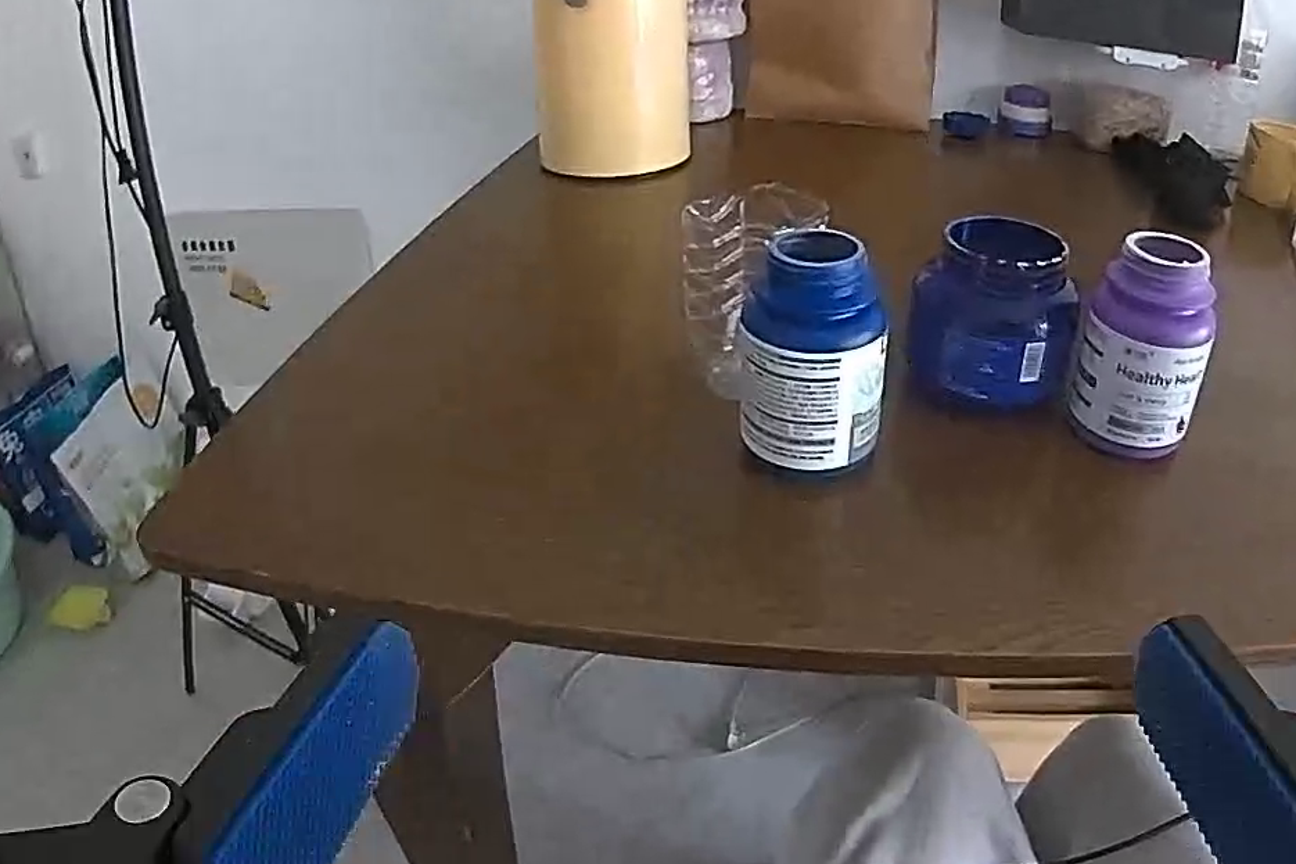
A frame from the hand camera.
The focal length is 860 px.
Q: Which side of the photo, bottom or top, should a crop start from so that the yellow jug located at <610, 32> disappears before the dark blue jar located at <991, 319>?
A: top
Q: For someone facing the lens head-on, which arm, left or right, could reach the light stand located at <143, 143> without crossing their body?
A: right
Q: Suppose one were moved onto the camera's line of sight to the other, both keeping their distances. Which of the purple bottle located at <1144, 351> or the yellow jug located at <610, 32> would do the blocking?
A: the purple bottle
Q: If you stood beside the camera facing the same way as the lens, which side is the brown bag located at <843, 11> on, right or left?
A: right
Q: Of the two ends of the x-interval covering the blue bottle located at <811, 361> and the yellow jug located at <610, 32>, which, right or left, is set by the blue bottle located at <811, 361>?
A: right
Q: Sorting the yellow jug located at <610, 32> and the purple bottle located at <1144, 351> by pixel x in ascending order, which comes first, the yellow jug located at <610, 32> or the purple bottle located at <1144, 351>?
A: the yellow jug
